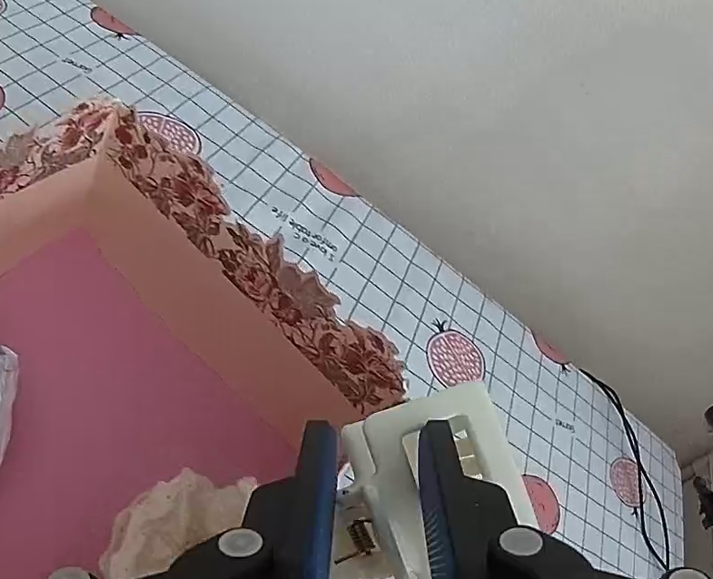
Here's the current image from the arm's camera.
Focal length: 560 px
the point at (323, 547) range from camera - 81 mm
depth to the point at (256, 335) - 317 mm
line length the point at (256, 335) to the point at (435, 214) - 341 mm
est. distance the point at (323, 547) to the point at (647, 380) - 695 mm
depth to the point at (647, 380) - 655 mm
the point at (435, 214) depth from viewpoint - 607 mm
closer to viewer the point at (525, 169) vs the point at (431, 442) - the point at (431, 442)
the point at (398, 493) distance from lens - 119 mm
